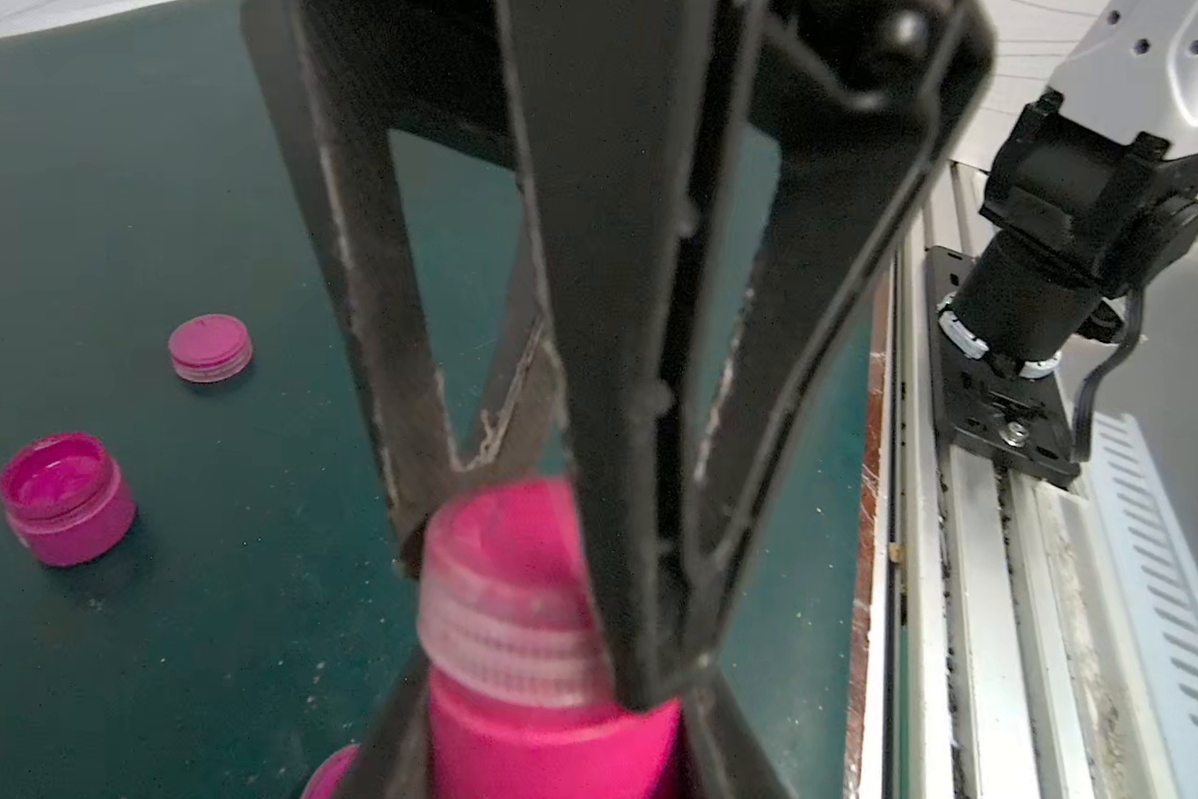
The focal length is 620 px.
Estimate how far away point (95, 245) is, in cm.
34.1
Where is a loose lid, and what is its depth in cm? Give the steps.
Pixel: (207, 348)
Edge pixels: (202, 315), (219, 383)
Apparent size = √((219 - 202)² + (383 - 315)²) = 70 px
Actual size ≈ 3.5 cm
Distance from the camera = focal length × actual size / apparent size = 620 × 3.5 / 70 = 31.0 cm
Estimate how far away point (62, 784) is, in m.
0.174
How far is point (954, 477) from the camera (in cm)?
31.5
